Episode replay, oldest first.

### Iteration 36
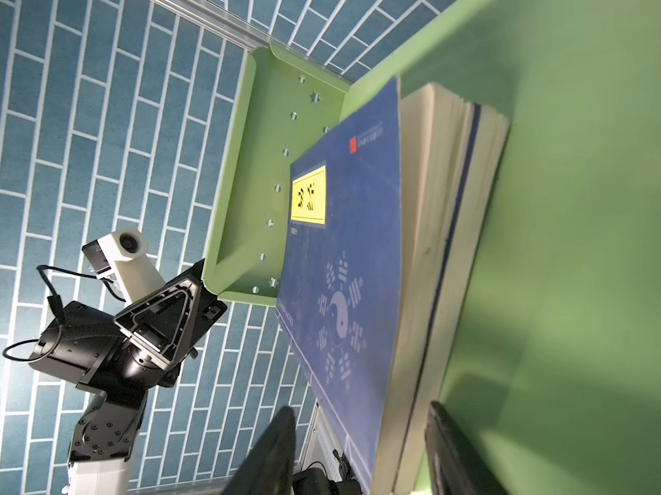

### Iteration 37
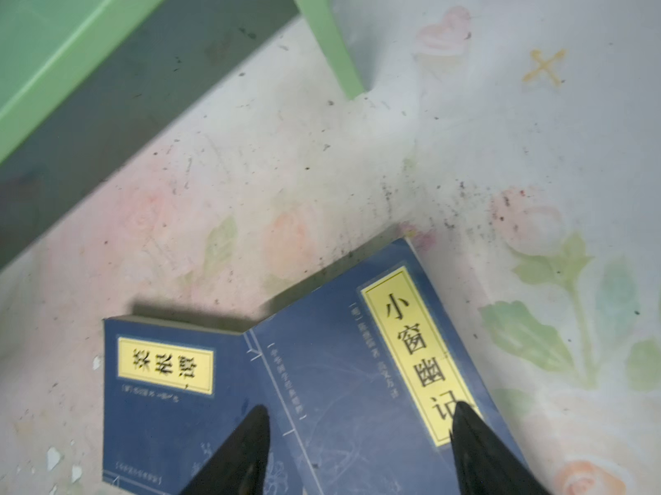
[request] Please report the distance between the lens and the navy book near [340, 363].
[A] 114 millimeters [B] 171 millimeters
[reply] B
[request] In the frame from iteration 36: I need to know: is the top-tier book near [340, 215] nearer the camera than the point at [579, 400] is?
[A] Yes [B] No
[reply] B
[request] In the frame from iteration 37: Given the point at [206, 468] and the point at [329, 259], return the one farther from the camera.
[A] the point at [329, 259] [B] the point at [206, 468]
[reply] A
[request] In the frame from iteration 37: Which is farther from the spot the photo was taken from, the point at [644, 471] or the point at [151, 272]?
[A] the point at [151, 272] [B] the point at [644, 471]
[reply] A
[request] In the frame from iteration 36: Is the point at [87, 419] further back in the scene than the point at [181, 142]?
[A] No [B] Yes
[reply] A
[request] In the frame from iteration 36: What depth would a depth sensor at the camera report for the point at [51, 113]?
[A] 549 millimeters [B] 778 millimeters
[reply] A
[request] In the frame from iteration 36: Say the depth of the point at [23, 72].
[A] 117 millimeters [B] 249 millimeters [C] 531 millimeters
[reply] C
